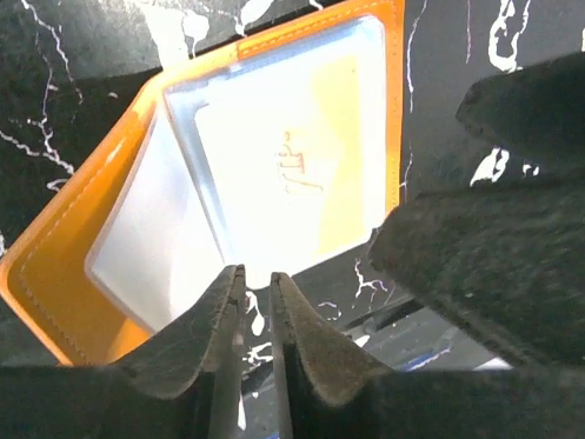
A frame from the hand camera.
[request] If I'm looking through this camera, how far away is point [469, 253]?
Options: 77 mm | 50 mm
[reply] 77 mm
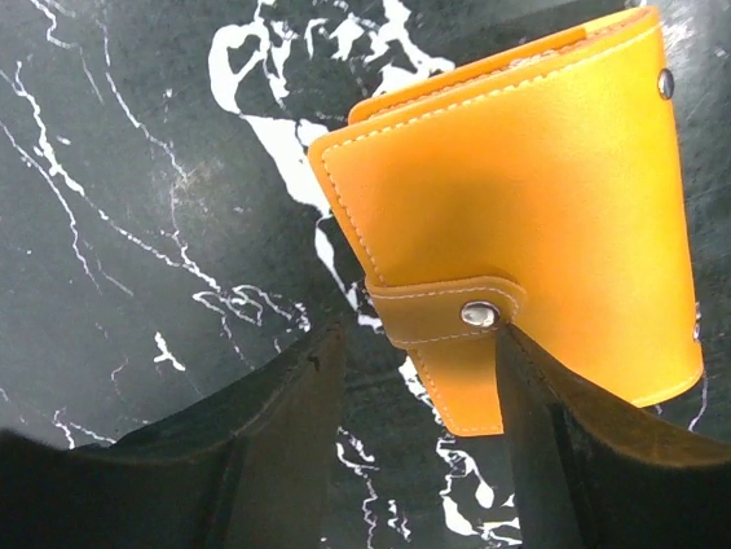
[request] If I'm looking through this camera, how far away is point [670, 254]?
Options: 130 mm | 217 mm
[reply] 130 mm
